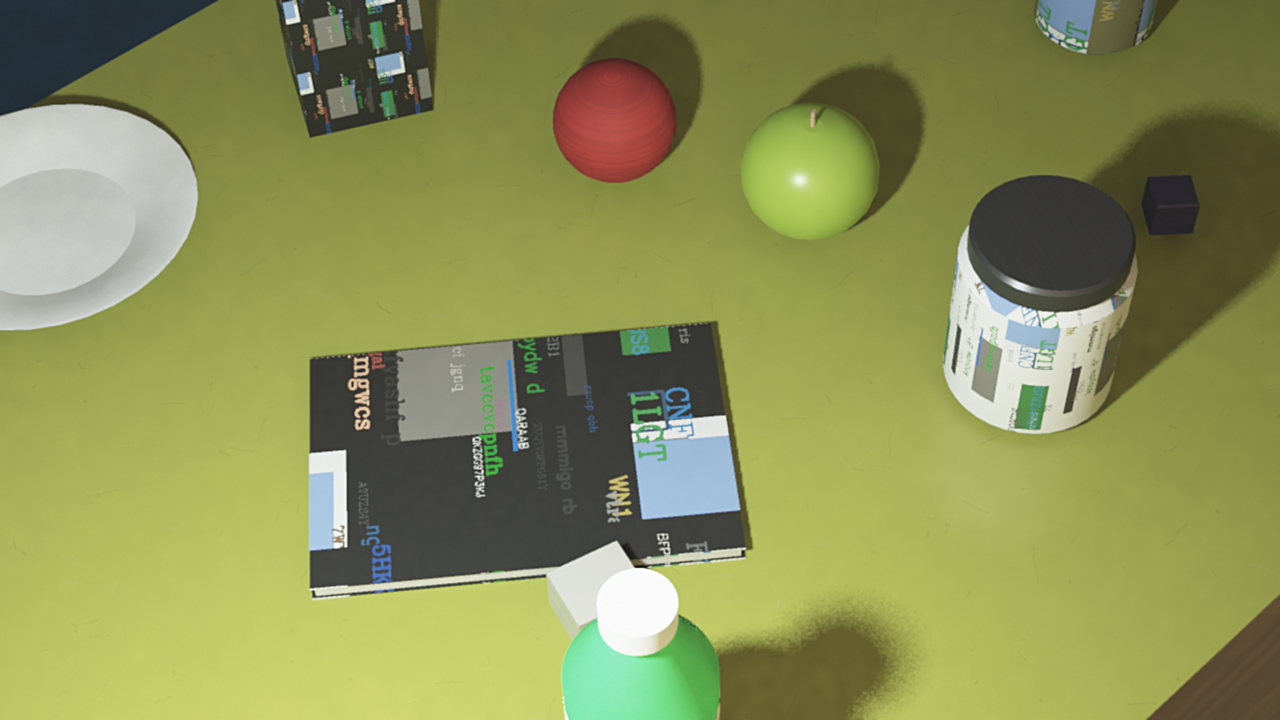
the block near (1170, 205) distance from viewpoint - 110.6 cm
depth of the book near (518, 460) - 102.9 cm
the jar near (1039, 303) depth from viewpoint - 96.7 cm
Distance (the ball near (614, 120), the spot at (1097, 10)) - 28.6 cm
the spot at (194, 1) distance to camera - 245.9 cm
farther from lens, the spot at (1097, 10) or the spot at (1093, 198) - The spot at (1097, 10)
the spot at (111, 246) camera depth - 113.1 cm
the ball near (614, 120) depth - 110.7 cm
